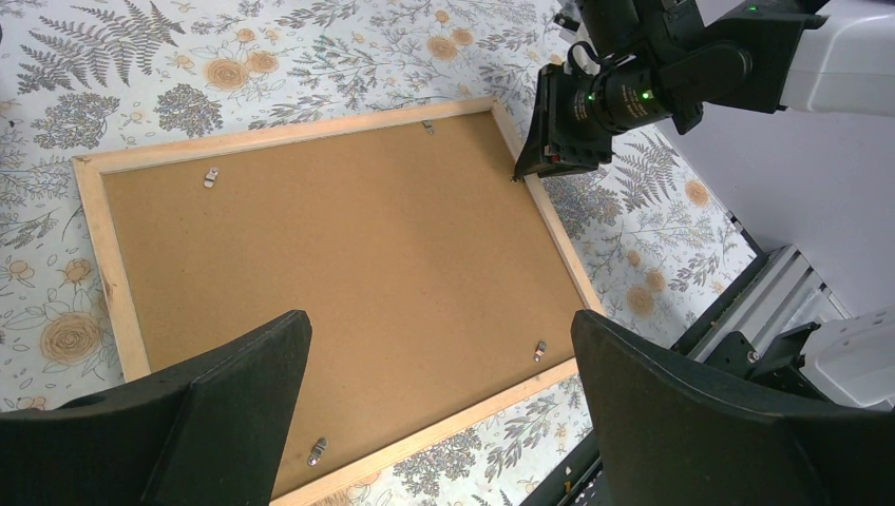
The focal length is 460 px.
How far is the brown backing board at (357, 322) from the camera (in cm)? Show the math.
Actual span ≈ 30.6 cm
Opposite edges: (314, 141), (387, 443)
Apparent span = √((387 - 314)² + (443 - 141)²) = 311 px
Depth = focal length × actual span / apparent span = 460 × 30.6 / 311 = 45.3 cm
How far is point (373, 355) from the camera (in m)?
0.415
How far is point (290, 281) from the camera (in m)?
0.418
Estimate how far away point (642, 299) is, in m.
0.550
